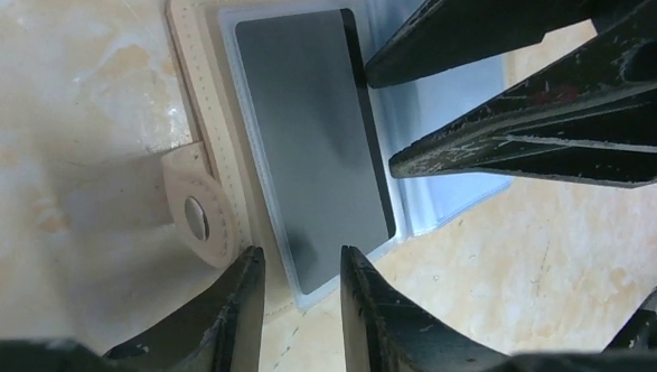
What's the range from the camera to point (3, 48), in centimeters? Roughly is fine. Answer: Roughly 11 centimeters
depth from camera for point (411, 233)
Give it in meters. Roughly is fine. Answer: Roughly 0.20 meters
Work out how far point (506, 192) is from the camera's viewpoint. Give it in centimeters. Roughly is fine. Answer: Roughly 25 centimeters
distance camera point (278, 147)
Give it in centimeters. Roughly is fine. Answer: Roughly 15 centimeters
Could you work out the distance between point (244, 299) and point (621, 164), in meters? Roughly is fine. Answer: Roughly 0.12 meters
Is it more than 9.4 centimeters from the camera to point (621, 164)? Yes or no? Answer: Yes
